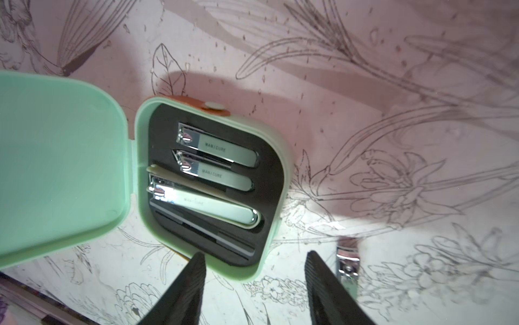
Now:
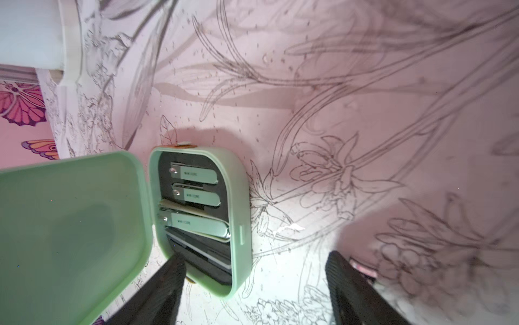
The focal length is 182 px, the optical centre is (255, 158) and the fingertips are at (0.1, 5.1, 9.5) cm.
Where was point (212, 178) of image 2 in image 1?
[250, 160]
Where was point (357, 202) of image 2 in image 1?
[412, 218]
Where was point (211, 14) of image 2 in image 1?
out of view
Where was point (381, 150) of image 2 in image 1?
[459, 182]
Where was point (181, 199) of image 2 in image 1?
[191, 173]
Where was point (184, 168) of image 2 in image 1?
[206, 137]
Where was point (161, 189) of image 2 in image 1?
[151, 151]
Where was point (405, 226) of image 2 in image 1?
[445, 243]
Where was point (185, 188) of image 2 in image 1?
[200, 162]
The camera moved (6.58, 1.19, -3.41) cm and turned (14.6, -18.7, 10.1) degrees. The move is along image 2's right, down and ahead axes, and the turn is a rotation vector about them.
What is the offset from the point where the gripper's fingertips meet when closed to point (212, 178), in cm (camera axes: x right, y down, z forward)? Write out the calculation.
In image 1: (250, 160)
Lens distortion: small
Without the rotation = (250, 160) rotated by (-14.6, 18.7, -10.1) degrees = (317, 204)
Disparity in x = 317 − 212 = 105 px
Pixels from centre = 317 − 255 = 62 px
Depth = (focal length × move right − pixels from centre × move ahead) / disparity = (182 × 6.58 − 62 × (-3.41)) / 105 = (1197.56 − (-211.42)) / 105 = 1408.98 / 105 = 13.4 cm
Right of the camera ≈ -3.2 cm
Down from the camera ≈ 1.3 cm
From the fingertips = (right, down, depth) − fingertips = (-3.2, 1.3, 13.4) − (0.1, 5.1, 9.5) = (-3.3, -3.8, 3.9) cm
Between the fingers? no
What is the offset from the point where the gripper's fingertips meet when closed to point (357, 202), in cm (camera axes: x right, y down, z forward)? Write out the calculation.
In image 1: (412, 218)
Lens distortion: small
Without the rotation = (412, 218) rotated by (-14.6, 18.7, -10.1) degrees = (632, 269)
Disparity in x = 632 − 357 = 275 px
Pixels from centre = 632 − 255 = 377 px
Depth = (focal length × move right − pixels from centre × move ahead) / disparity = (182 × 6.58 − 377 × (-3.41)) / 275 = (1197.56 − (-1285.57)) / 275 = 2483.13 / 275 = 9.0 cm
Right of the camera = (x − centre x) × depth / focal length = (357 − 255) × 9.0 / 182 = 5.0 cm
Down from the camera = (y − centre y) × depth / focal length = (202 − 158) × 9.0 / 182 = 2.2 cm
From the fingertips = (right, down, depth) − fingertips = (5.0, 2.2, 9.0) − (0.1, 5.1, 9.5) = (4.9, -2.9, -0.5) cm
Between the fingers? no
